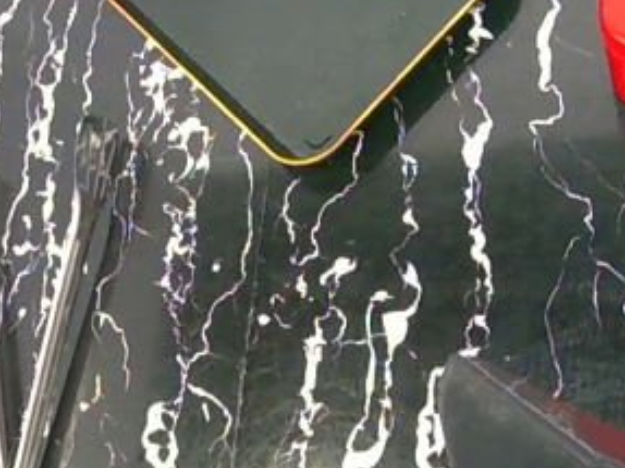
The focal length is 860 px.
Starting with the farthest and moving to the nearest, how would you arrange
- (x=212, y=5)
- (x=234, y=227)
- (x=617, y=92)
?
1. (x=212, y=5)
2. (x=234, y=227)
3. (x=617, y=92)

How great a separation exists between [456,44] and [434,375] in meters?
0.193

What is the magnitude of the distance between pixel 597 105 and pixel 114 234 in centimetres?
30.7

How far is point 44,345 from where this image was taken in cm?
55.7

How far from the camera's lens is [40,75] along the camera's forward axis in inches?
25.30

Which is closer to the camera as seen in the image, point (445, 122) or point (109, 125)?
point (445, 122)

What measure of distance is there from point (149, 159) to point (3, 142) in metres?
0.142

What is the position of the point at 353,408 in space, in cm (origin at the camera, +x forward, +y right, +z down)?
(47.1, 2.2, 9.6)

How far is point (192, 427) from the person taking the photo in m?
0.504

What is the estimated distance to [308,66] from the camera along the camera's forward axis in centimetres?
54.4

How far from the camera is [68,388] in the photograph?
54.7cm

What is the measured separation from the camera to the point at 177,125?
1.888 feet

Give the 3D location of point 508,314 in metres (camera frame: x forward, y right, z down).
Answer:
(0.455, 0.100, 0.042)

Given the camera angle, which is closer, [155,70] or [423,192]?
[423,192]

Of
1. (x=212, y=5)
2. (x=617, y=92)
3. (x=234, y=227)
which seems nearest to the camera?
(x=617, y=92)

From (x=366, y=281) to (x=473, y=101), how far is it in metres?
0.118

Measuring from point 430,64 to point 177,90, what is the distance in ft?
0.574

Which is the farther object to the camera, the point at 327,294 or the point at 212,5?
the point at 212,5

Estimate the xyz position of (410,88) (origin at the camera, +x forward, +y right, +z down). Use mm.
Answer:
(517, 56, -86)

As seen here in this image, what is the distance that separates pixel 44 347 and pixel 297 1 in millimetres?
284

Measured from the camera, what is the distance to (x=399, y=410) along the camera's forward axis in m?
0.461

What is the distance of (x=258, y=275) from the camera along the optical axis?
0.518 m

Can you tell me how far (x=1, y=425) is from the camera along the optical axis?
558 millimetres
